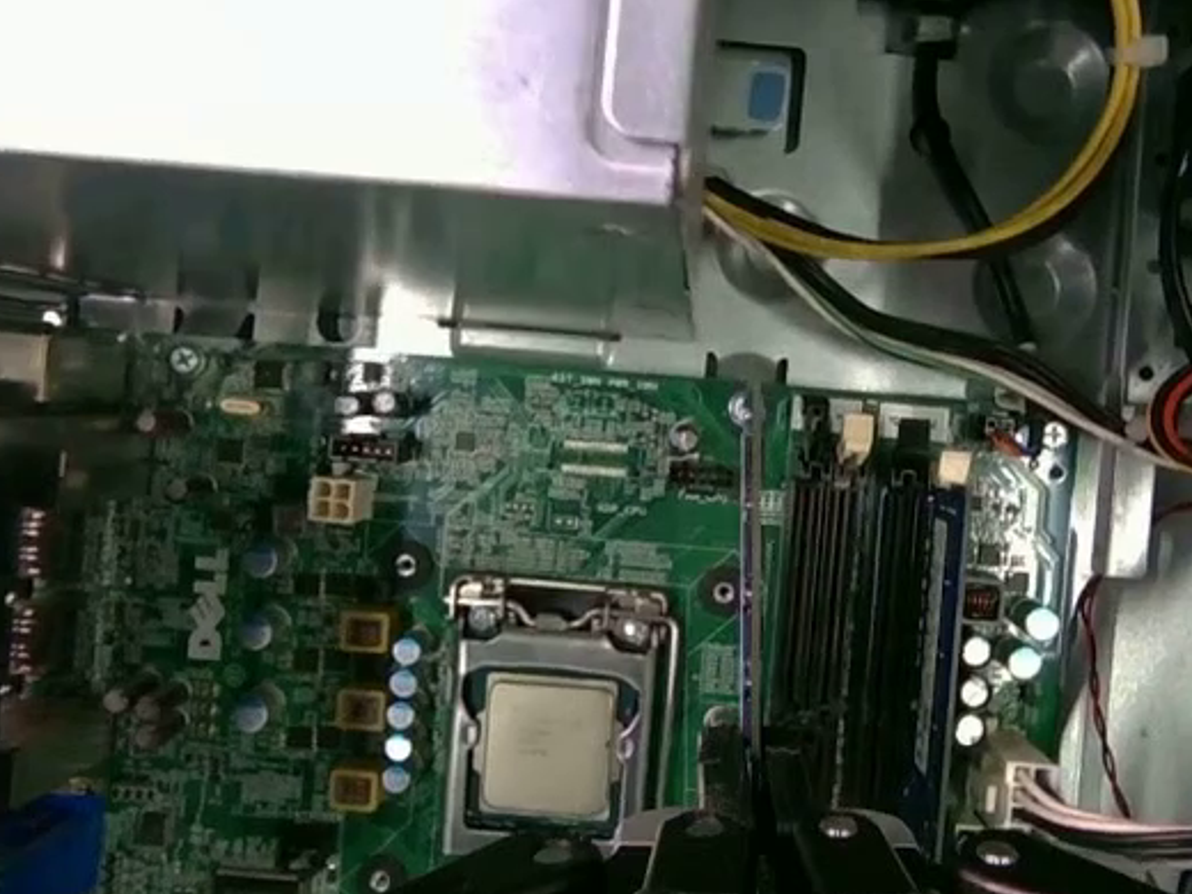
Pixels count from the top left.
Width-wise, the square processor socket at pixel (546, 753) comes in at 3.1 cm.
